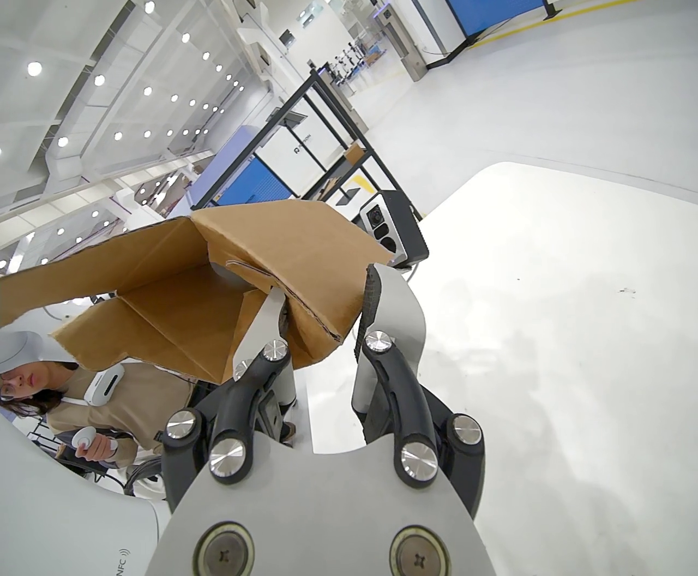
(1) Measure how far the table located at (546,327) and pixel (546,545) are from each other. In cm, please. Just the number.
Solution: 20.8
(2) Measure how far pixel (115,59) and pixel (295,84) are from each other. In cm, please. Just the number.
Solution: 274.8
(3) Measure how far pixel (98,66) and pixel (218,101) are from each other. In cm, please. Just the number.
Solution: 207.3
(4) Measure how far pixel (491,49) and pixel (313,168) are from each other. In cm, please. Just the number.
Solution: 251.6
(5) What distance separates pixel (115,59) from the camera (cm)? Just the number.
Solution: 367.5
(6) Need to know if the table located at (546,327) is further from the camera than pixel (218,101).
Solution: nope
